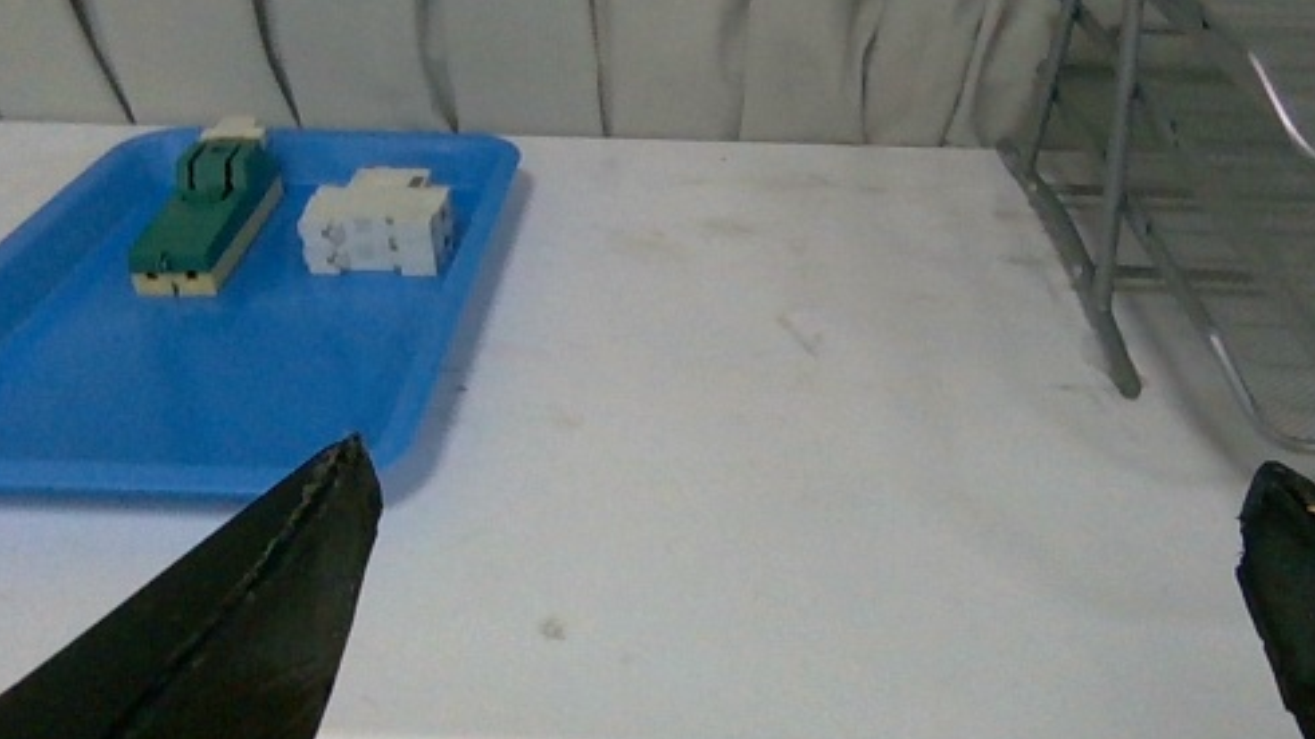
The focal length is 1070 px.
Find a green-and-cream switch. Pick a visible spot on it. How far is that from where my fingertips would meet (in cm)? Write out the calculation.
Where the fingertips would meet: at (789, 452), depth ≈ 10.2 cm
Green-and-cream switch: at (199, 220), depth ≈ 60.5 cm
Forward = object depth − fingertip depth = 60.5 − 10.2 = 50.3 cm
Right of the fingertips ≈ -29.1 cm
Down from the fingertips ≈ -2.5 cm
Distance = √(forward² + right² + down²) = √(50.3² + (-29.1)² + (-2.5)²) = 58.2 cm
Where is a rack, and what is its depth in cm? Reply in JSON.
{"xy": [1297, 148], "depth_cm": 40.2}
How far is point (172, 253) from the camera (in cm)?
57.9
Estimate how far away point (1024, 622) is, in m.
0.41
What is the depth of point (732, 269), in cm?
63.3
